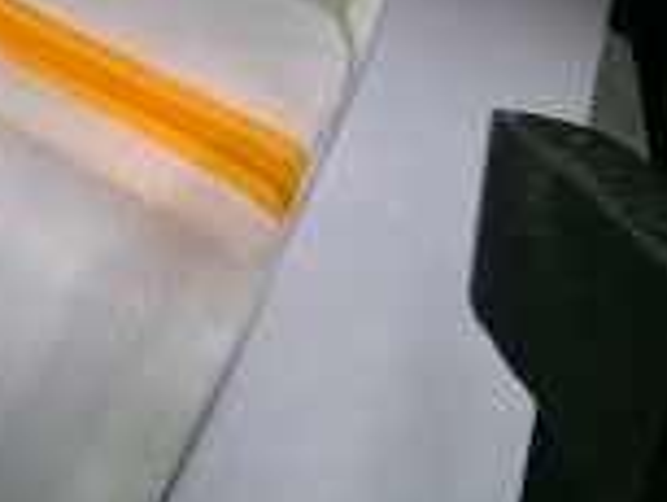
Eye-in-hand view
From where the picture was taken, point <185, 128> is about 13.8 centimeters away.
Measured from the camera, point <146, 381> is 11.9 centimeters away.
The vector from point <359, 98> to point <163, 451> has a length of 7.5 centimeters.
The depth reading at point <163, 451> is 11.6 centimeters.
